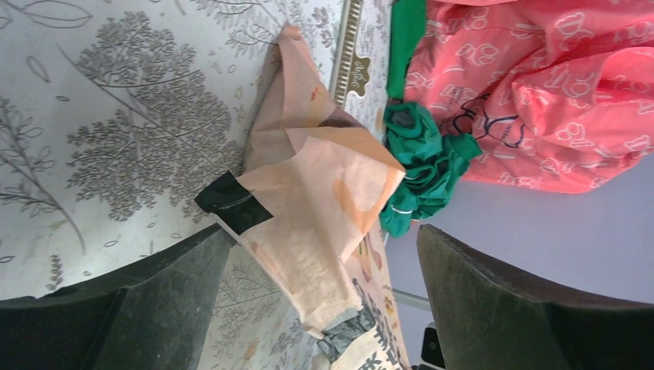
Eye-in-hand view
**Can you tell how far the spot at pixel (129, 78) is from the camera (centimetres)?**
Close to 14.0 centimetres.

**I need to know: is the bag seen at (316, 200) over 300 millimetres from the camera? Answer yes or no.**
No

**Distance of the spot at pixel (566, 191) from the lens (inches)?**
About 27.5 inches.

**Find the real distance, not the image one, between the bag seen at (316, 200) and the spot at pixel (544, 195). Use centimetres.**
Best guess: 73.7 centimetres.

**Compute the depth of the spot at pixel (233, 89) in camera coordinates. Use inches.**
Around 8.0 inches.

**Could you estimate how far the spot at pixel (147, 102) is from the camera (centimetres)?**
About 15.1 centimetres.

